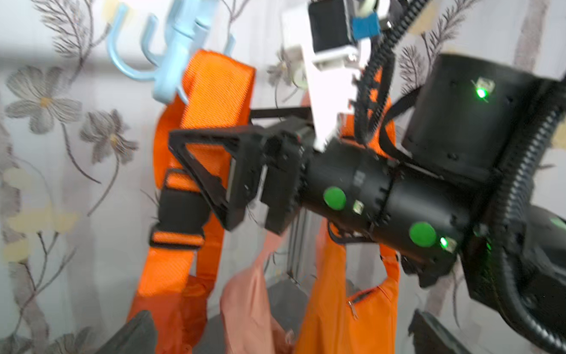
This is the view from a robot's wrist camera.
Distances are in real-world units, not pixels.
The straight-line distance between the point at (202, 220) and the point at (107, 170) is 43.0 centimeters.
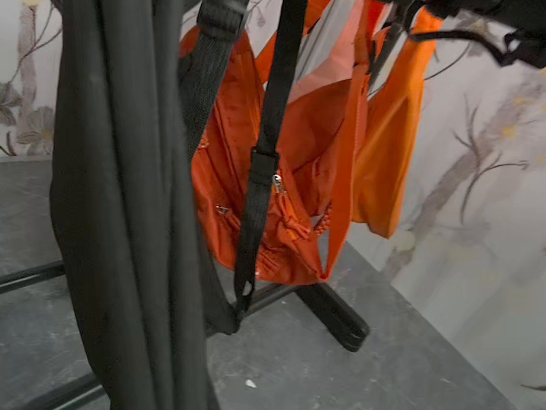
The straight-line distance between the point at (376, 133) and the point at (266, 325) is 31.2 centimeters.
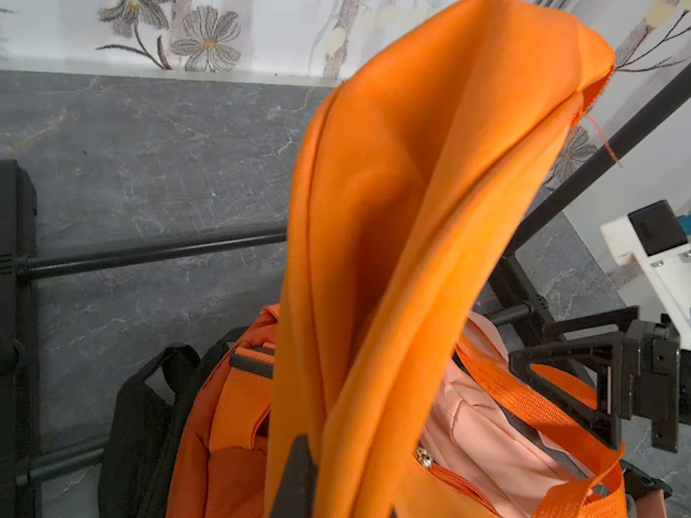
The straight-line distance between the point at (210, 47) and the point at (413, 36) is 58.1 centimeters.
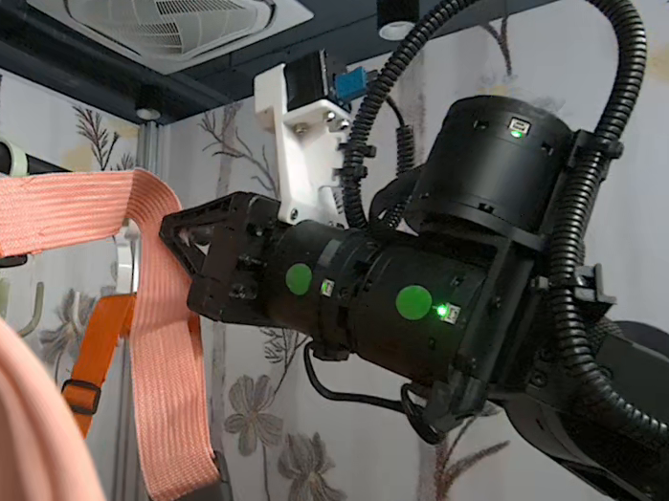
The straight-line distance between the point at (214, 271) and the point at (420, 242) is 9.9 centimeters.
